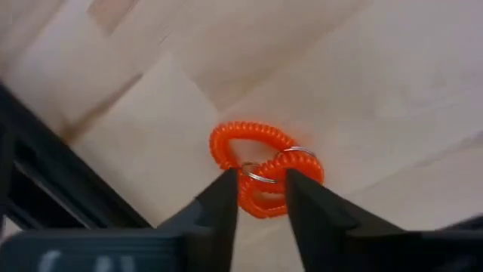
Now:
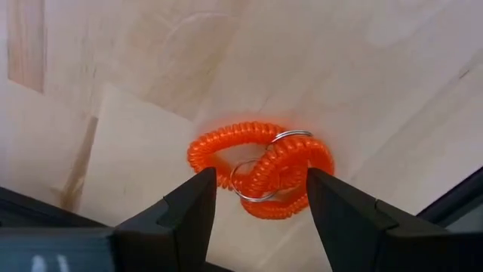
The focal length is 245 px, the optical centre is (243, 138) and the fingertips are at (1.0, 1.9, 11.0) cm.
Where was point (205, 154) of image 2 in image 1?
[223, 139]
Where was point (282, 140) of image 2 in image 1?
[290, 151]
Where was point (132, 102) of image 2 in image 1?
[180, 77]
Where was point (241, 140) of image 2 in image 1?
[258, 137]
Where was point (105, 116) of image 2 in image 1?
[149, 77]
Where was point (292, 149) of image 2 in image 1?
[294, 161]
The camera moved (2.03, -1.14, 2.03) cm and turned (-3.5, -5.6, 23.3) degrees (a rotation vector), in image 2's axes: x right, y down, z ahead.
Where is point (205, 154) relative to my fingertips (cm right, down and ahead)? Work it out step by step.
Same point in image 1: (223, 139)
Lens distortion: small
Without the rotation = (223, 139) rotated by (3.5, 5.6, -23.3) degrees = (245, 127)
Disparity in x = 245 - 205 = 40 px
Pixels from centre = 245 - 243 = 2 px
Depth = (focal length * move right - pixels from centre * move ahead) / disparity = (245 * 2.03 - 2 * 2.03) / 40 = (497.35 - 4.06) / 40 = 493.29 / 40 = 12.3 cm
Right of the camera = (x - centre x) * depth / focal length = (205 - 243) * 12.3 / 245 = -1.9 cm
Down from the camera = (y - centre y) * depth / focal length = (154 - 138) * 12.3 / 245 = 0.8 cm
Offset = (right, down, depth) - fingertips = (-1.9, 0.8, 12.3) - (1.0, 1.9, 11.0) = (-2.9, -1.1, 1.3) cm
Between the fingers? no
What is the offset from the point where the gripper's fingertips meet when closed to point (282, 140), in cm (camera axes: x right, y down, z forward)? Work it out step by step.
Same point in image 1: (290, 151)
Lens distortion: small
Without the rotation = (290, 151) rotated by (3.5, 5.6, -23.3) degrees = (313, 112)
Disparity in x = 313 - 282 = 31 px
Pixels from centre = 313 - 243 = 70 px
Depth = (focal length * move right - pixels from centre * move ahead) / disparity = (245 * 2.03 - 70 * 2.03) / 31 = (497.35 - 142.1) / 31 = 355.25 / 31 = 11.5 cm
Right of the camera = (x - centre x) * depth / focal length = (282 - 243) * 11.5 / 245 = 1.8 cm
Down from the camera = (y - centre y) * depth / focal length = (140 - 138) * 11.5 / 245 = 0.1 cm
Offset = (right, down, depth) - fingertips = (1.8, 0.1, 11.5) - (1.0, 1.9, 11.0) = (0.8, -1.8, 0.5) cm
Between the fingers? maybe
